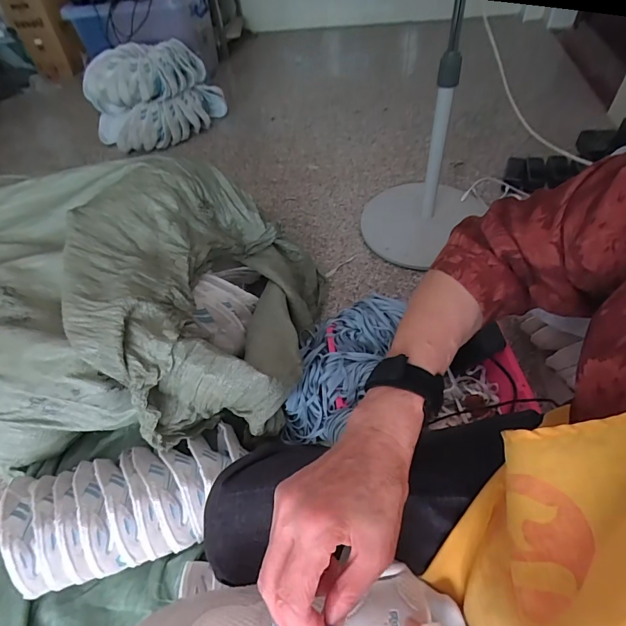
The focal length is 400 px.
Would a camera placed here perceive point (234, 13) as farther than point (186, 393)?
Yes

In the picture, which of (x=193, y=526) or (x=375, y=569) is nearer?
(x=375, y=569)

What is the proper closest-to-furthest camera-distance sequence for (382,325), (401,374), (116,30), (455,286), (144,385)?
(401,374) → (455,286) → (144,385) → (382,325) → (116,30)

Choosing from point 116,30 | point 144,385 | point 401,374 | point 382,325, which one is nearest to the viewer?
point 401,374

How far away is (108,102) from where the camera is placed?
56.24 inches

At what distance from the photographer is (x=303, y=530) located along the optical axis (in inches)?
9.21

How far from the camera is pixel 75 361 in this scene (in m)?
0.67

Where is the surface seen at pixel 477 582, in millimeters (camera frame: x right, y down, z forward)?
(126, 206, 306)

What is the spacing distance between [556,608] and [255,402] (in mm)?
504

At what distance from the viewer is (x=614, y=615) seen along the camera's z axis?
166mm

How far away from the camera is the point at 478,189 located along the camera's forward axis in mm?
1561

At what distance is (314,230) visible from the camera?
54.20 inches

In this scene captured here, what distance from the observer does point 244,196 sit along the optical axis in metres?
1.02

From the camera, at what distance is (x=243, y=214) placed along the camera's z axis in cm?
101.2

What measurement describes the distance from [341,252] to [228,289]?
0.52m

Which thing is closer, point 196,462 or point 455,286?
point 455,286

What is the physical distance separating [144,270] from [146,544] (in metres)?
0.47

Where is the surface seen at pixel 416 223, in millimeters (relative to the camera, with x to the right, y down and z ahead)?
(353, -306, 1370)

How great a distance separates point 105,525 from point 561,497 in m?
0.68

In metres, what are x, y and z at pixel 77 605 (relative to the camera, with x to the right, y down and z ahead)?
(-0.406, 0.504, 0.688)

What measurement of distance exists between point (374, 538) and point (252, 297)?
0.72 m

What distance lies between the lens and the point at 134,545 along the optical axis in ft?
2.14

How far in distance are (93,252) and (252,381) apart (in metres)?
0.41
